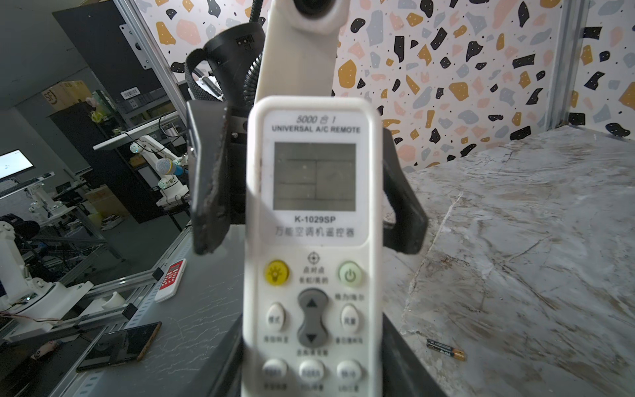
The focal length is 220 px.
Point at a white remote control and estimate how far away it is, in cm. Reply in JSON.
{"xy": [312, 310], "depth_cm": 7.3}
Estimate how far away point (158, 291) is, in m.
0.598
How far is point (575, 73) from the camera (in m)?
0.577
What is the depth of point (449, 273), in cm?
38.1
